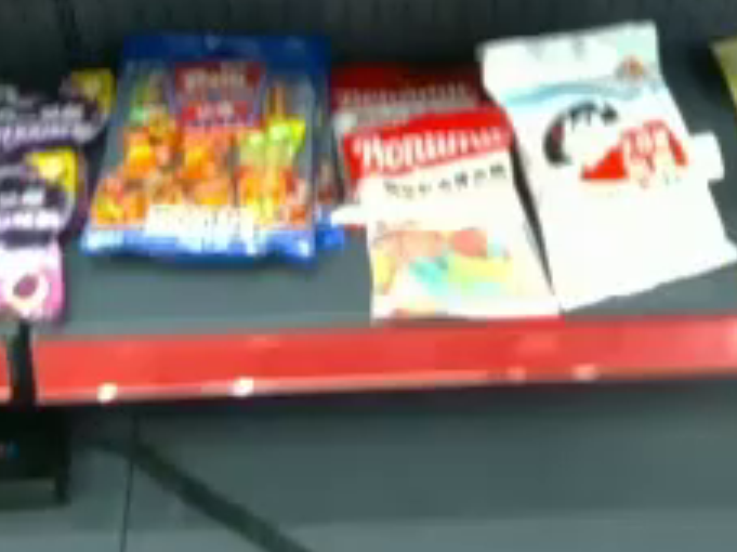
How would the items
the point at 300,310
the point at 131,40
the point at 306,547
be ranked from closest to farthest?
the point at 300,310, the point at 131,40, the point at 306,547

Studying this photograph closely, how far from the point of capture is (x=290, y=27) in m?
0.861

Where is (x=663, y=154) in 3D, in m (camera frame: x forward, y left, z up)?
(0.759, -0.208, 0.086)

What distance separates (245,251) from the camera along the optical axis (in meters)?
0.708

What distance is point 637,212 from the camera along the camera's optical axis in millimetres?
738

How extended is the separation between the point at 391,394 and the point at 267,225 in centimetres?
45.0

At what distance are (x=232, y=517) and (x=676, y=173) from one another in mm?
534

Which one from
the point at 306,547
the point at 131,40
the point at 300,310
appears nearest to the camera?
the point at 300,310

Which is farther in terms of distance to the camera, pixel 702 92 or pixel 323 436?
pixel 323 436

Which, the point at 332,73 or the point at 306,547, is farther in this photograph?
the point at 306,547

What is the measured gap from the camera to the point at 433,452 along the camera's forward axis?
3.567 ft

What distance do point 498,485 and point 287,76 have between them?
476 mm

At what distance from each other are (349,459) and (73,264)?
0.446 metres

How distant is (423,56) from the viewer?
894 mm

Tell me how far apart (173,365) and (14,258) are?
0.129m

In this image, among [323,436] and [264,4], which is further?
[323,436]

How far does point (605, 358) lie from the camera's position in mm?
724

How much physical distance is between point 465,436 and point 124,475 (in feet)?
1.136

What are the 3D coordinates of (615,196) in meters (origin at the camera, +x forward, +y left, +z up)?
(0.741, -0.170, 0.054)

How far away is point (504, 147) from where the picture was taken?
0.749 meters

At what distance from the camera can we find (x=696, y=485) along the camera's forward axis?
3.532ft

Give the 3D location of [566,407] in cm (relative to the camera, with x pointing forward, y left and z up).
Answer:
(112.5, -20.7, -13.8)

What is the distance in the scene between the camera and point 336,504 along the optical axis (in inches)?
41.19
